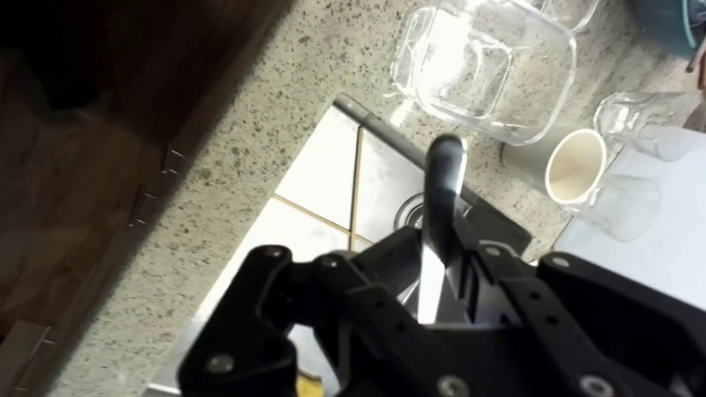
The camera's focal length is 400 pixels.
| farther from lens, the metal spoon located at (442, 193) or the spot at (44, 134) | spot at (44, 134) |
| farther-by the spot at (129, 145) vs the spot at (690, 149) (centimetres) | 57.0 |
| the spot at (310, 242) camera depth (centimetres) | 65.5 |
